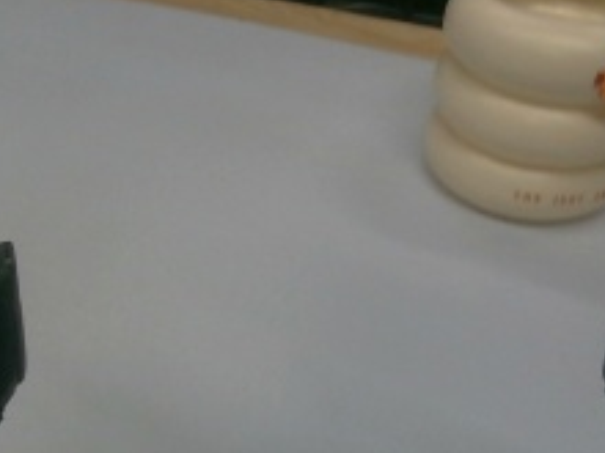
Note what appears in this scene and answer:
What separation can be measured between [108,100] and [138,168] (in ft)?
0.27

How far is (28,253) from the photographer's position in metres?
0.28

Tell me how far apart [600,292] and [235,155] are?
0.20 metres

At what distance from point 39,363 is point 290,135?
0.19m

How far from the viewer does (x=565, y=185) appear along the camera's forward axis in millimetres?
281

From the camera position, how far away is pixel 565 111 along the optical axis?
0.849 feet

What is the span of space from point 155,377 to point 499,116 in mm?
183

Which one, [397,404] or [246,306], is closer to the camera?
[397,404]

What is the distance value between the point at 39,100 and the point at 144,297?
200mm

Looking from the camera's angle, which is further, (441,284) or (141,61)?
(141,61)

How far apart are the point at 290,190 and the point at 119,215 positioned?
9.0cm

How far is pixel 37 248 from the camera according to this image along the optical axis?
0.28 metres

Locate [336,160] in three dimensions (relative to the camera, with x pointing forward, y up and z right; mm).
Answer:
(340, 37, 18)

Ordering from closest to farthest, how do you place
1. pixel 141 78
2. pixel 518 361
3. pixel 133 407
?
pixel 133 407 < pixel 518 361 < pixel 141 78

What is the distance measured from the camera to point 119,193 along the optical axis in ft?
1.03

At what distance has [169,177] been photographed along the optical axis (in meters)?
0.33

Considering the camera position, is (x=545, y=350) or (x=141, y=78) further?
(x=141, y=78)

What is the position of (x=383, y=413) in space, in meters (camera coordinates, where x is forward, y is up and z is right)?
(0.223, -0.069, 0.029)

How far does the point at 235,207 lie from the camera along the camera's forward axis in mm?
308

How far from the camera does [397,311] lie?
0.26 metres

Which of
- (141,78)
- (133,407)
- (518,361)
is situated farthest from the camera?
(141,78)

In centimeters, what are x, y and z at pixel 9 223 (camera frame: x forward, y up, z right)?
(29.4, 0.1, -15.0)

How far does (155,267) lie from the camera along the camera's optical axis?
27.4cm
